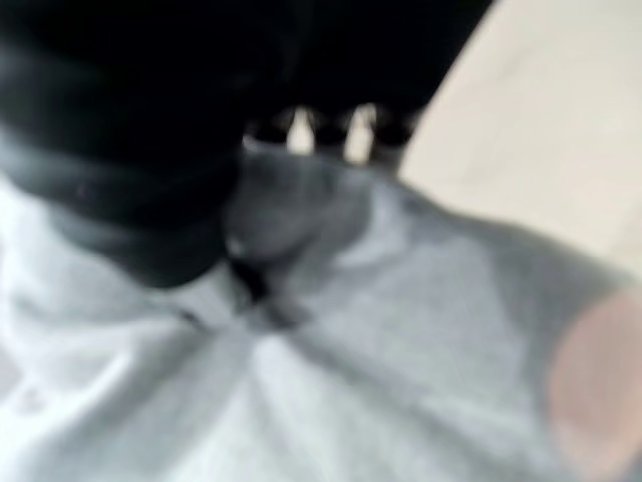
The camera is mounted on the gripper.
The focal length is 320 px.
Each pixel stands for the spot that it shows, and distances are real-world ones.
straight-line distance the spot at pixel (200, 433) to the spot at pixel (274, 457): 2.2cm
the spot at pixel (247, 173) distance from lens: 8.8cm
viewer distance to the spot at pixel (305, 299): 9.2cm
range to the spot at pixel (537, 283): 8.4cm
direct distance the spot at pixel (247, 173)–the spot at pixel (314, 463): 7.6cm
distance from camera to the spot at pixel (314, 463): 7.8cm
